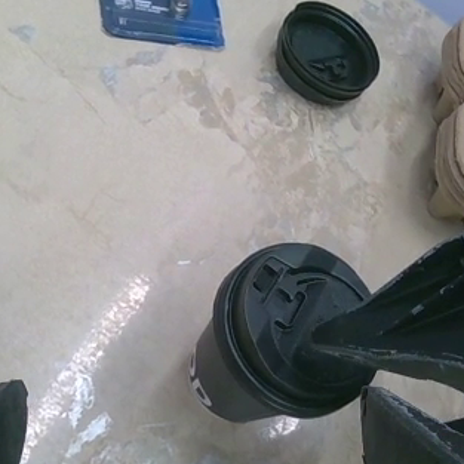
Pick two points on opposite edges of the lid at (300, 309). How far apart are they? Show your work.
Physical span ~ 8.1 cm
Opposite edges: (298, 243), (304, 403)
Span in pixels = sqrt((304 - 298)**2 + (403 - 243)**2) = 160 px
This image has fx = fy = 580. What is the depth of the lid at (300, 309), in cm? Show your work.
Depth = focal length * physical span / span in pixels = 580 * 8.1 / 160 = 29.4 cm
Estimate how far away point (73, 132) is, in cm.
41.5
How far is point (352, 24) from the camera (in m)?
0.51
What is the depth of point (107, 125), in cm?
42.6
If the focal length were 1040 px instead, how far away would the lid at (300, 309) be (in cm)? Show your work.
Depth = focal length * physical span / span in pixels = 1040 * 8.1 / 160 = 52.6 cm
